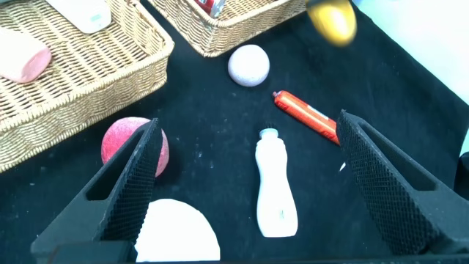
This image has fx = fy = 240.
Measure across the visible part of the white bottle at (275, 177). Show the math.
Real span ≈ 13.8 cm
Edges: (274, 129), (278, 236)
Span in the image = sqrt((278 - 274)^2 + (236 - 129)^2) = 107 px
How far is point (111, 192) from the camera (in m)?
0.08
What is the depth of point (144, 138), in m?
0.10
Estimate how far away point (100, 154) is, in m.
0.27
